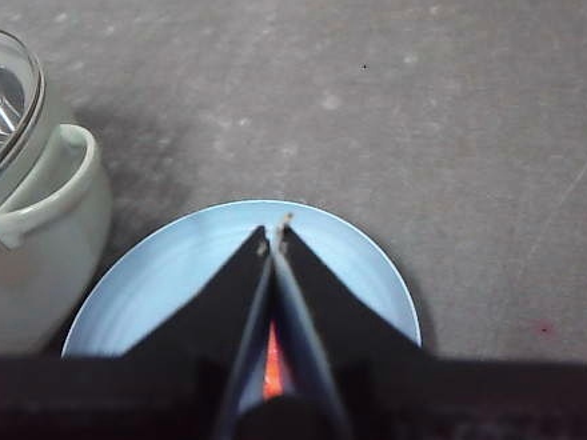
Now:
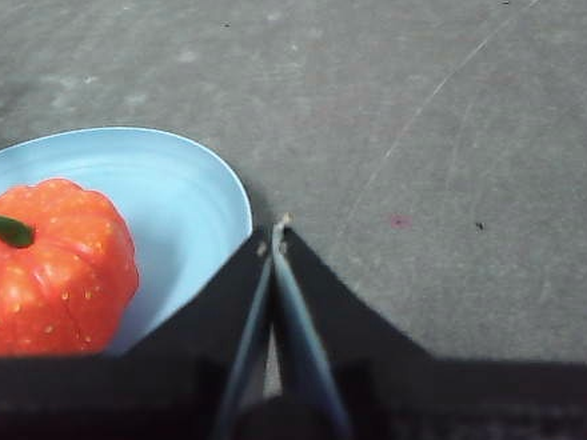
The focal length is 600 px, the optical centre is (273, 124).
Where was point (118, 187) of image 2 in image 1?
hidden
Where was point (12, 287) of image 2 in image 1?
hidden
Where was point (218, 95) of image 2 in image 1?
[364, 155]
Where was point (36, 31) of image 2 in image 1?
[185, 54]
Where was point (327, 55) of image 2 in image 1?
[467, 117]
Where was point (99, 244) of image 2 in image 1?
hidden
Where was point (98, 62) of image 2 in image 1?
[247, 99]
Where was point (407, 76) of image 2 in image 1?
[549, 155]
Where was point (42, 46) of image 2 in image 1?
[193, 73]
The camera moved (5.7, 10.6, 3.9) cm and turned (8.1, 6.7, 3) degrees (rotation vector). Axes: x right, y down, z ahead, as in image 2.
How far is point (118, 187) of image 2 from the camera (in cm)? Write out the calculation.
In image 1: hidden, so can't triangulate
Depth: about 33.8 cm
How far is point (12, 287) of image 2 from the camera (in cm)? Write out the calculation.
In image 1: hidden, so can't triangulate
Depth: about 21.7 cm
